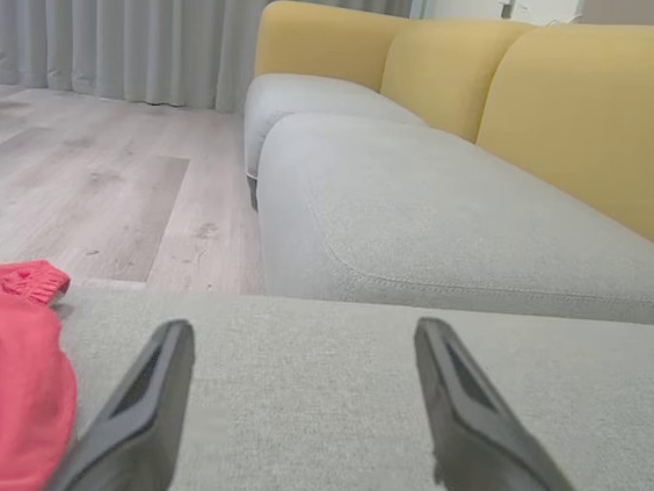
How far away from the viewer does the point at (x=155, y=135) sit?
268.2 centimeters
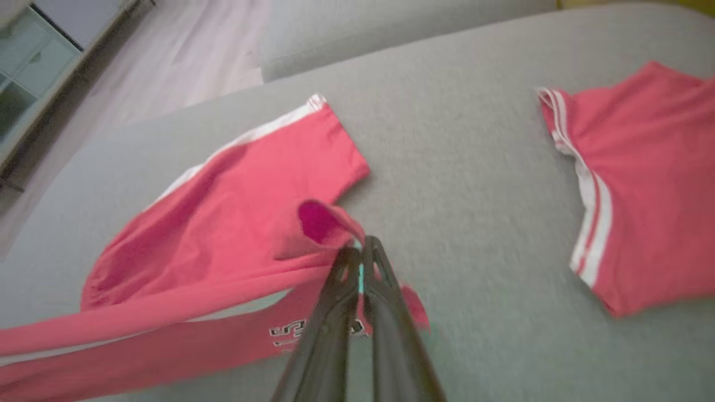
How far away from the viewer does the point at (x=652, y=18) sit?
28.3 centimeters
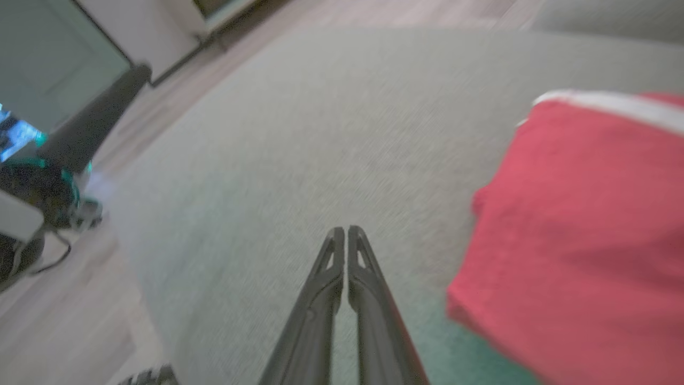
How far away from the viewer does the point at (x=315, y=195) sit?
22.1 centimeters
